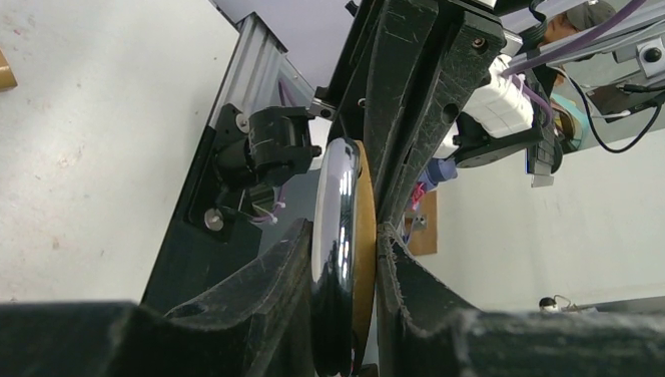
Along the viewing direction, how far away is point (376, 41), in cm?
19.3

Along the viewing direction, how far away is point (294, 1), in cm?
71.6

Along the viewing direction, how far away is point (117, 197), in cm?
46.8

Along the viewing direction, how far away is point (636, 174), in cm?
225.8

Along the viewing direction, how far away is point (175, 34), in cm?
59.2

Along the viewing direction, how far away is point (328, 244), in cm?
11.0

